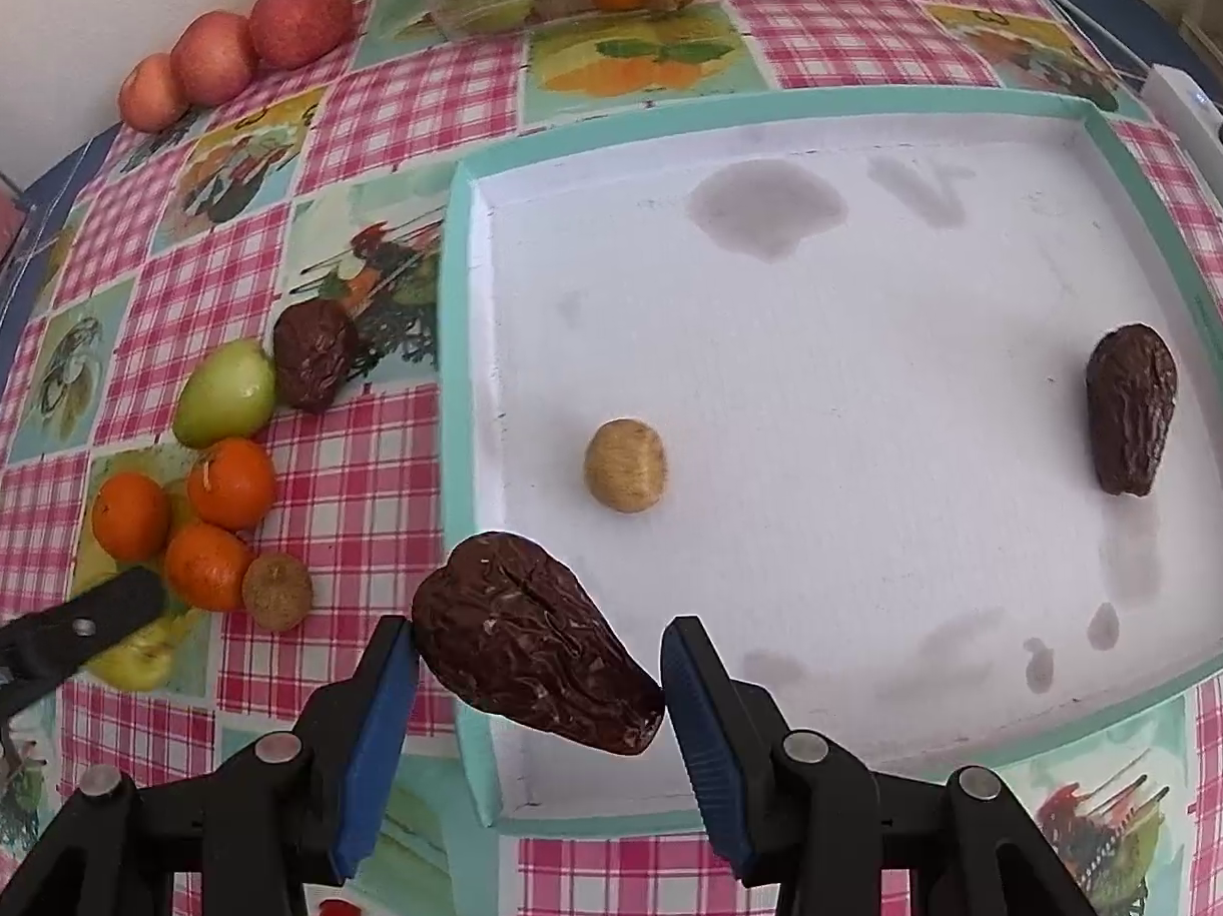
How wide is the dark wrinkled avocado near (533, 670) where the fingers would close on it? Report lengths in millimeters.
I'd estimate 29 millimeters.
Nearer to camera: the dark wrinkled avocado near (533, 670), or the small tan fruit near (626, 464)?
Pretty sure it's the dark wrinkled avocado.
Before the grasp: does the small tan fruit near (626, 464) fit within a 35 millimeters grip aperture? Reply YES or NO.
YES.
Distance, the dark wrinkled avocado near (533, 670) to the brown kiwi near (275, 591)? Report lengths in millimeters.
Around 122 millimeters.
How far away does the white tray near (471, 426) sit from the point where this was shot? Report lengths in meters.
I'd estimate 0.189 meters.
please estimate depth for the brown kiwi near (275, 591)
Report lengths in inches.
The camera is 7.5 inches from the brown kiwi near (275, 591).
